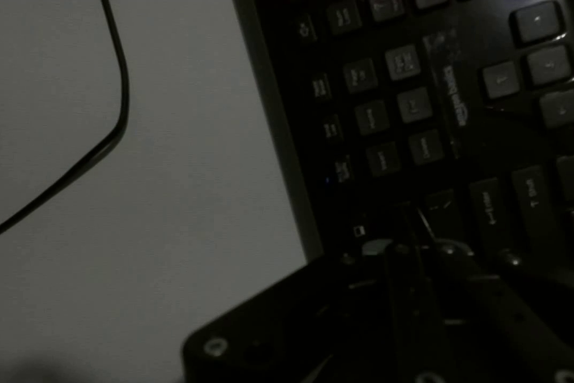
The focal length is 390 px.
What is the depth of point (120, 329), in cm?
22.1
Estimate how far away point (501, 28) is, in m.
0.168
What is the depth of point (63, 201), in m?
0.222
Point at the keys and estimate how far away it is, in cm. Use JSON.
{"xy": [426, 147], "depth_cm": 17.3}
